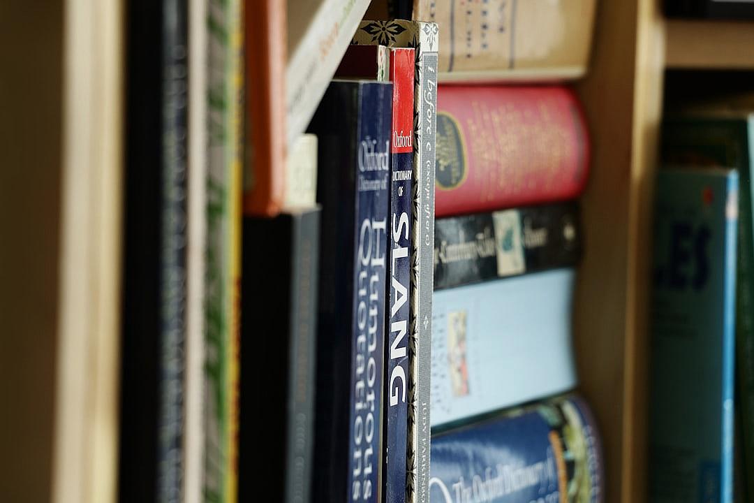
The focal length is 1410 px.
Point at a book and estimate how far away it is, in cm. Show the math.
Pixel: (501, 344)
Edges: (431, 413), (574, 280)
Span in pixels = sqrt((574 - 431)**2 + (413 - 280)**2) = 195 px
Physical span ~ 9.6 cm
Depth = focal length * physical span / span in pixels = 1410 * 9.6 / 195 = 69.4 cm
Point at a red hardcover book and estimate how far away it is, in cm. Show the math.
Pixel: (507, 147)
Edges: (436, 161), (587, 135)
Span in pixels = sqrt((587 - 436)**2 + (161 - 135)**2) = 153 px
Physical span ~ 7.4 cm
Depth = focal length * physical span / span in pixels = 1410 * 7.4 / 153 = 68.2 cm
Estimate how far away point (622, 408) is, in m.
0.741
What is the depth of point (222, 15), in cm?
46.5
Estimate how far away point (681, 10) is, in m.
0.739
